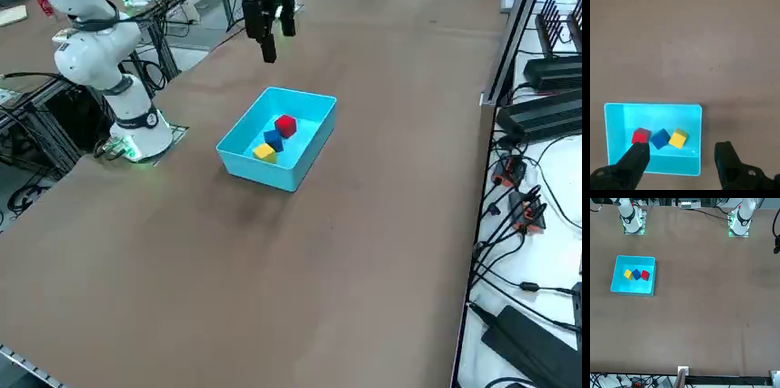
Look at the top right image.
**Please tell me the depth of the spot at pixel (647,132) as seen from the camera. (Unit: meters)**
Depth: 0.59 m.

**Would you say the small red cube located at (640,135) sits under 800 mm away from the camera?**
Yes

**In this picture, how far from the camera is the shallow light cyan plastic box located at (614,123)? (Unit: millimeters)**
About 562 mm from the camera.

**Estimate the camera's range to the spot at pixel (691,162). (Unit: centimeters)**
Close to 57 cm.

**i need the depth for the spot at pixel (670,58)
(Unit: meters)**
About 0.56 m.

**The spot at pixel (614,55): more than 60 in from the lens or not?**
No

